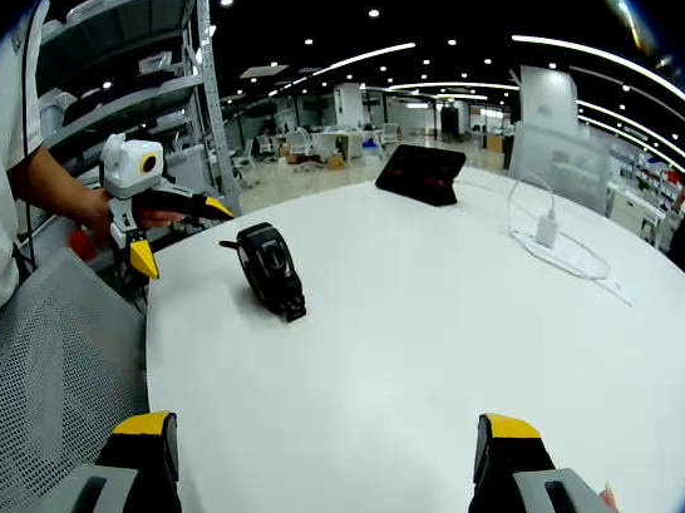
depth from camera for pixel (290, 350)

9.3 inches

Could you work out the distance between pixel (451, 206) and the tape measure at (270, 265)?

17.2 inches

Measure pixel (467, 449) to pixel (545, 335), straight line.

6.4 inches

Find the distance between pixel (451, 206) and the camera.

21.4 inches

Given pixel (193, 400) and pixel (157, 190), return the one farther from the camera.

pixel (157, 190)

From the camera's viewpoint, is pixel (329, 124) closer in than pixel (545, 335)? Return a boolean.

false

